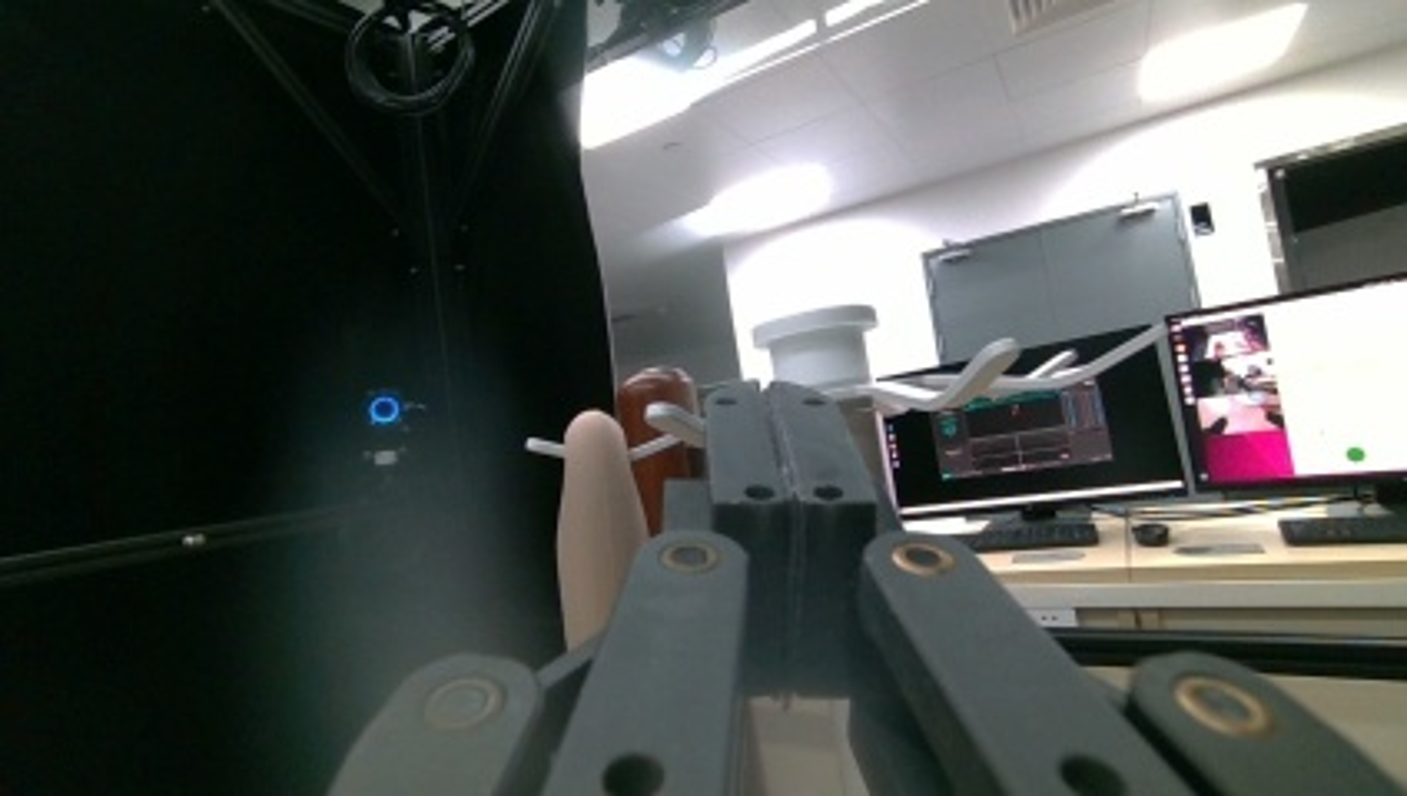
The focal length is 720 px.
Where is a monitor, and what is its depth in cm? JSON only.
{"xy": [1285, 359], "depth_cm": 129.7}
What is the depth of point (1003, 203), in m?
4.004
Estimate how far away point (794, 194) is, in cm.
423.3
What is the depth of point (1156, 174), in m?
3.639
